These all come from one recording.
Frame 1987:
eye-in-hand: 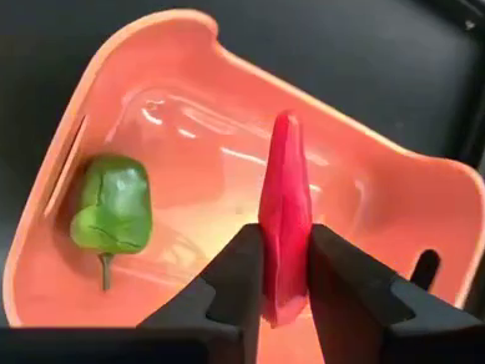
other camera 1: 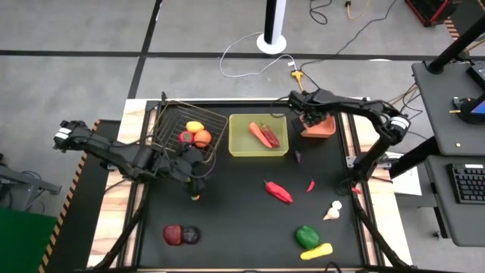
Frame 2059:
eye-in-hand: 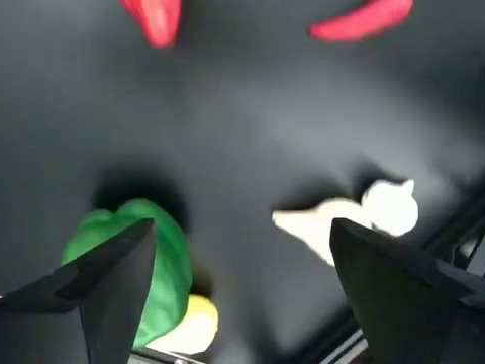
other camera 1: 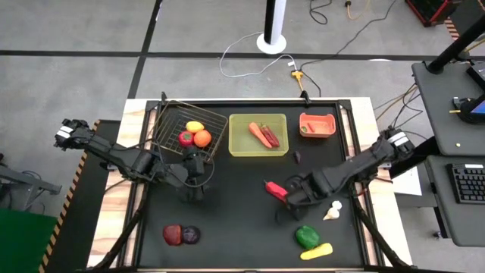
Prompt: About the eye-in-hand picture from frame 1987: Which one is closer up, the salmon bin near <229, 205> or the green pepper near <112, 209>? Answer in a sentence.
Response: Between the salmon bin near <229, 205> and the green pepper near <112, 209>, the lens is nearest to the green pepper.

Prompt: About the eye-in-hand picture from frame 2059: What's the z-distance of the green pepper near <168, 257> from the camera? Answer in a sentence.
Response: The depth at the green pepper near <168, 257> is 18.7 cm.

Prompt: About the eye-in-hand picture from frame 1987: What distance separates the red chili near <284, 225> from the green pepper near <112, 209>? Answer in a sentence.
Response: distance from the red chili near <284, 225> to the green pepper near <112, 209> is roughly 6.9 cm

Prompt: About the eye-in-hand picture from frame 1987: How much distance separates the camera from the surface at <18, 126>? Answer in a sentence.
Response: The camera sees the surface at <18, 126> at a depth of 15.0 cm.

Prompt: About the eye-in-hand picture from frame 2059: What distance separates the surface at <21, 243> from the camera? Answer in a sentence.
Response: From the lens, the surface at <21, 243> is about 24.0 cm away.

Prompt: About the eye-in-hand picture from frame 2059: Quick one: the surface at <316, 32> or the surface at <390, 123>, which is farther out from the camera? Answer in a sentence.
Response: Of the surface at <390, 123> and the surface at <316, 32>, the more distant from the viewpoint is the surface at <390, 123>.

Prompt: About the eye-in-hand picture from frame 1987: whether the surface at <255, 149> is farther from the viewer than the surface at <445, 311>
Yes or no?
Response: yes

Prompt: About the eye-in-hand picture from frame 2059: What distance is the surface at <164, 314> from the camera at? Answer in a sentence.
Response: Along the camera's viewing axis, the surface at <164, 314> is 19.3 cm out.

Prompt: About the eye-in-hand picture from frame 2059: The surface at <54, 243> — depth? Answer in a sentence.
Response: The surface at <54, 243> appears at a camera distance of 24.2 cm.

